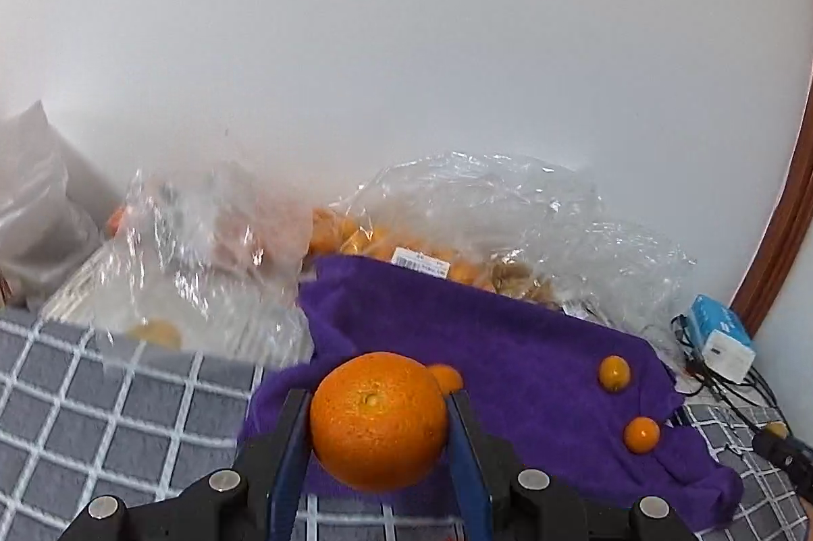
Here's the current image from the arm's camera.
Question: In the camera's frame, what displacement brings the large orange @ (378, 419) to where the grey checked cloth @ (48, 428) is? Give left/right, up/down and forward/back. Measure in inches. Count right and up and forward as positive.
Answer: (-7.8, -1.9, +3.2)

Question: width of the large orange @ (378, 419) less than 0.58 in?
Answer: no

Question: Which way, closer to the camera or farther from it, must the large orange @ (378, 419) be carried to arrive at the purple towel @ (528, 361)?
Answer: farther

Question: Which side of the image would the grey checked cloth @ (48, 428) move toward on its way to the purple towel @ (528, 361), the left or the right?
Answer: right

